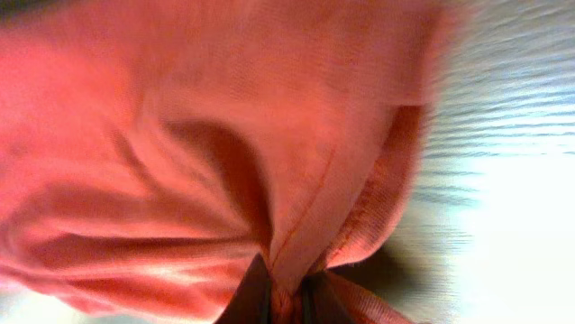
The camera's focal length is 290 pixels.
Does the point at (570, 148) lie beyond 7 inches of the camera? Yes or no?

No.

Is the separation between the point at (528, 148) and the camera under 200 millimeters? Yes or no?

Yes.

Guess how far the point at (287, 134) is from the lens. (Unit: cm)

About 10.1 centimeters from the camera.

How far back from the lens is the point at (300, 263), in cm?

Depth: 8.7 centimeters.

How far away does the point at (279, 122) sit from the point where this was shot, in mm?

The camera is 99 millimeters from the point at (279, 122).

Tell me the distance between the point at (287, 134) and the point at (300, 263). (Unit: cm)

Around 4.2 centimeters, point to point.

